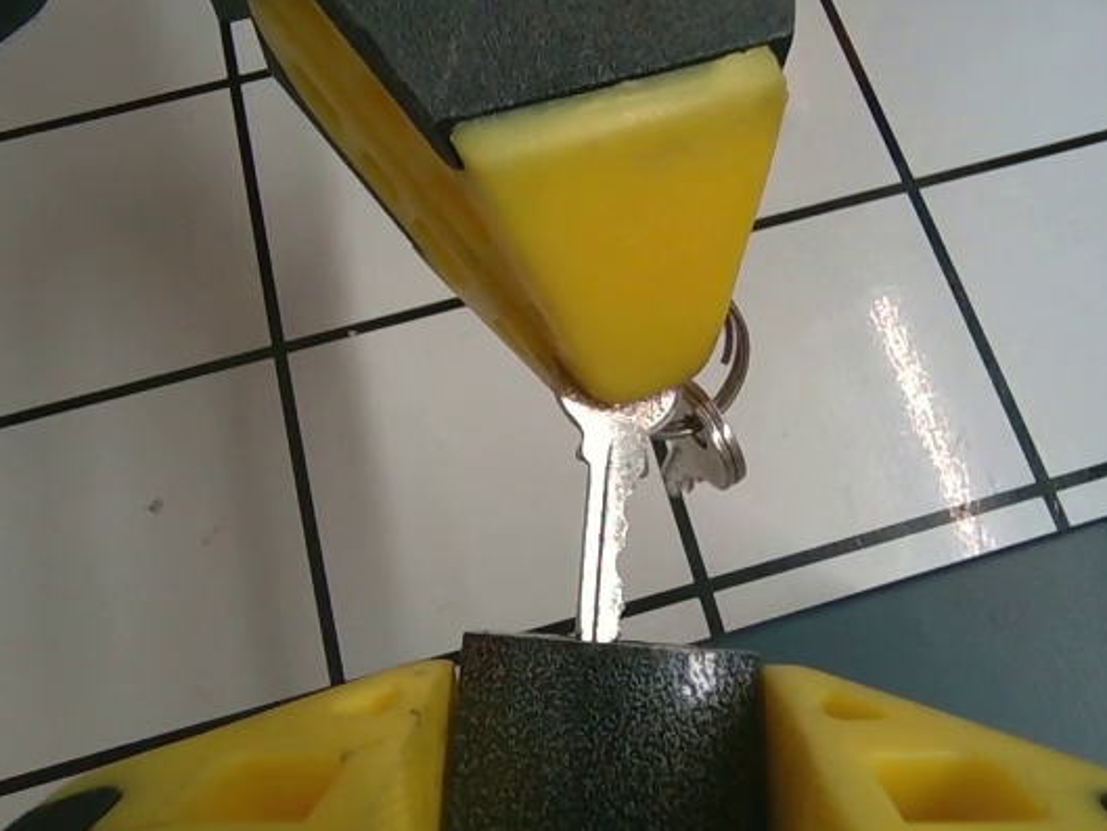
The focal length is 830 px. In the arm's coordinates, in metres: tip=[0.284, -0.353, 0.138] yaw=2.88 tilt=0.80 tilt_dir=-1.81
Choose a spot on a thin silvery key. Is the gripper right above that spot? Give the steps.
Thin silvery key: at (599, 526)
Going straight down, the gripper lands at: (606, 706)
Gap right in the picture ≈ 0.000 m
Gap up in the picture ≈ 0.020 m
Picture right, in the arm's axes = (cos(yaw), sin(yaw)) = (cos(2.88), sin(2.88)) = (-0.966, 0.259)
Picture up, in the arm's axes = (-sin(yaw), cos(yaw)) = (-0.259, -0.966)
Move = gap right · picture right + gap up · picture up = 0.000 · (-0.966, 0.259) + 0.020 · (-0.259, -0.966) = (-0.005, -0.019) m
Goal = tip + move = (0.284, -0.353) + (-0.005, -0.019) = (0.279, -0.372) m
Distance to move = √((-0.005)² + (-0.019)²) = 0.01965 m
Lined up (within 0.02 m)? 0.01965 < 0.02, so yes
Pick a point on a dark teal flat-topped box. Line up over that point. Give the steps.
Dark teal flat-topped box: at (1018, 631)
Going straight down, the gripper lands at: (606, 706)
Gap right in the picture ≈ 0.103 m
Gap up in the picture ≈ 0.016 m
Picture right, in the arm's axes = (cos(yaw), sin(yaw)) = (cos(2.88), sin(2.88)) = (-0.966, 0.259)
Picture up, in the arm's axes = (-sin(yaw), cos(yaw)) = (-0.259, -0.966)
Move = gap right · picture right + gap up · picture up = 0.103 · (-0.966, 0.259) + 0.016 · (-0.259, -0.966) = (-0.104, 0.011) m
Goal = tip + move = (0.284, -0.353) + (-0.104, 0.011) = (0.180, -0.342) m
Distance to move = √((-0.104)² + 0.011²) = 0.105 m
Lined up to begin with (within 0.02 m)? 0.105 ≥ 0.02, so no
